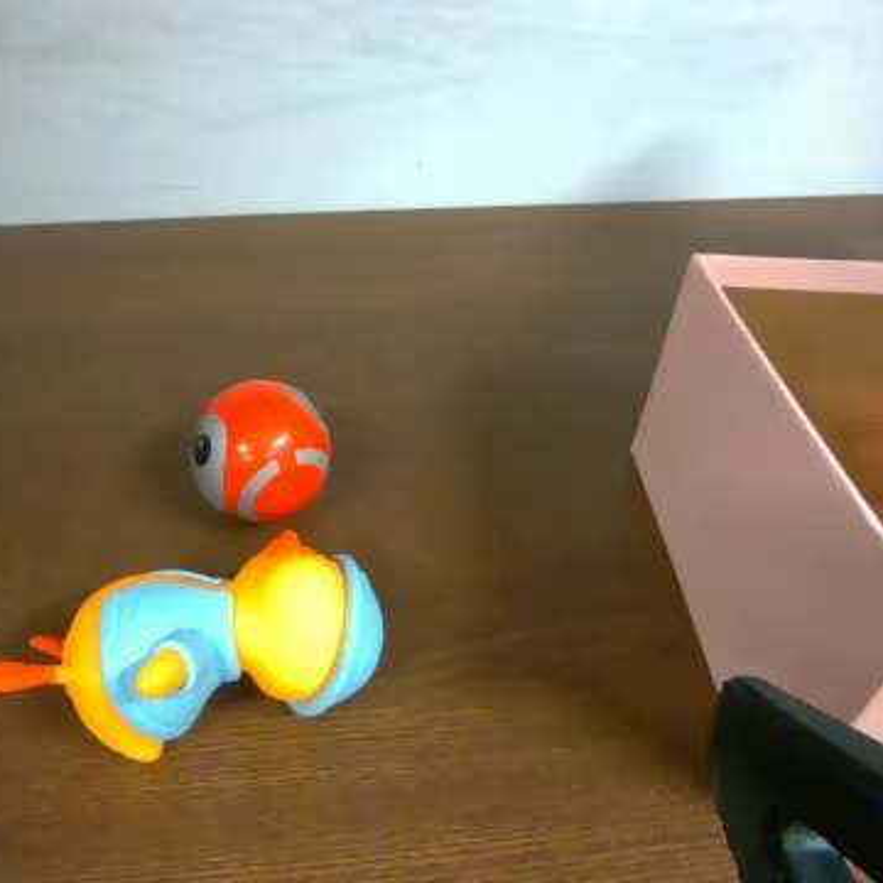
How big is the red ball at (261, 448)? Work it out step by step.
Real size ≈ 5.6 cm
Endpoints: (261, 381), (261, 518)
Size in pixels = 518 − 381 = 137 px
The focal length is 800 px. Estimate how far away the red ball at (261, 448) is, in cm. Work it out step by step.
Distance from the camera = focal length × real size / size in pixels = 800 × 5.6 / 137 = 32.7 cm
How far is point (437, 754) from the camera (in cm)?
26.0
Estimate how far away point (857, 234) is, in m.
0.590
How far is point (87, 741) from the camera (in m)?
0.261
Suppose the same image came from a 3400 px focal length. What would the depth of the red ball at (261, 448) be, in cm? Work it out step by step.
Distance from the camera = focal length × real size / size in pixels = 3400 × 5.6 / 137 = 139.0 cm
